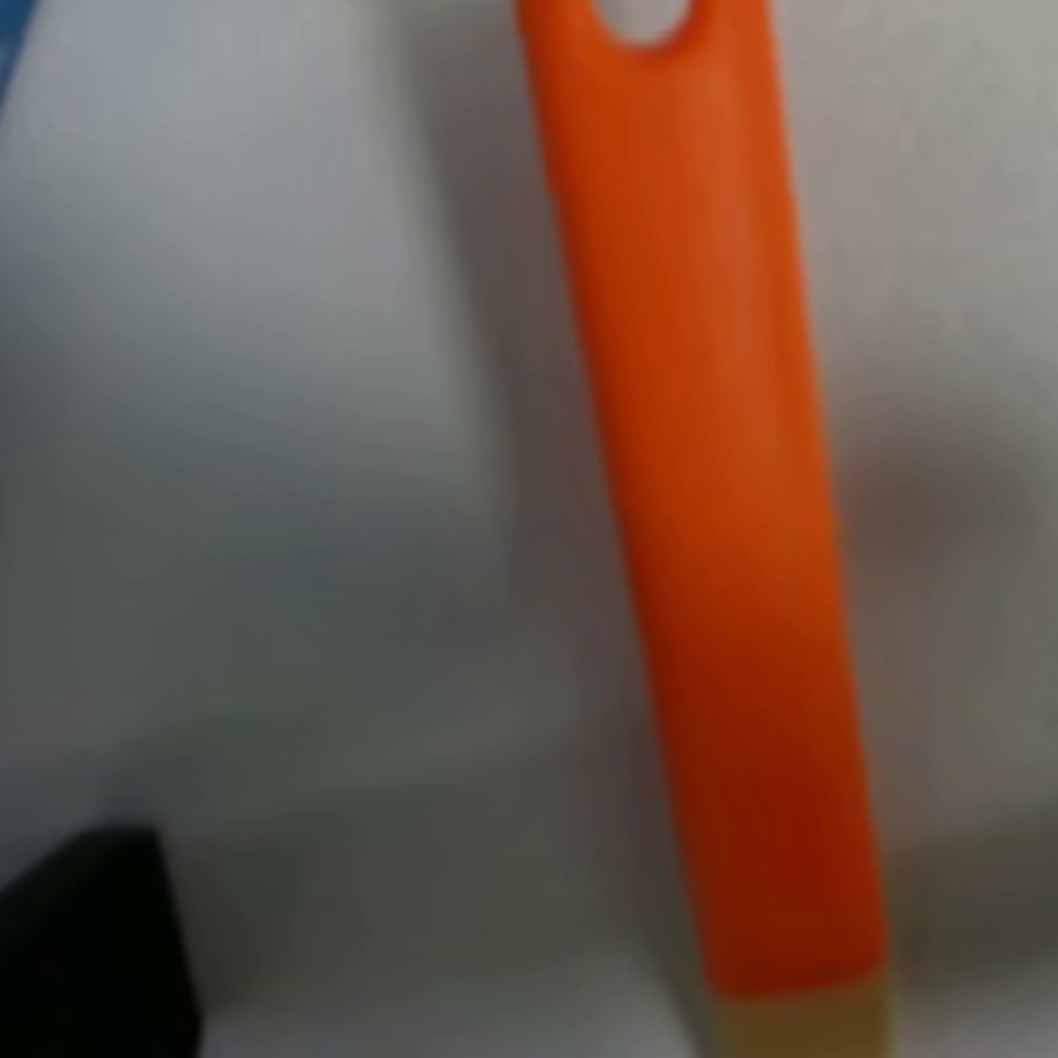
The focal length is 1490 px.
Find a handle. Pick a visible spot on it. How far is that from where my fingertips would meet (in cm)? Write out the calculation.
Where the fingertips would meet: at (756, 839), depth: about 12.4 cm
Handle: at (717, 495), depth: about 9.5 cm
Forward = object depth - fingertip depth = 9.5 - 12.4 = -2.9 cm
Right of the fingertips: about -0.3 cm
Down from the fingertips: about -2.9 cm
Distance = sqrt(forward^2 + right^2 + down^2) = sqrt((-2.9)^2 + (-0.3)^2 + (-2.9)^2) = 4.1 cm
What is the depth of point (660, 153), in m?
0.09
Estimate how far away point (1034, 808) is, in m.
0.12
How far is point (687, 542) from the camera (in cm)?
9.6
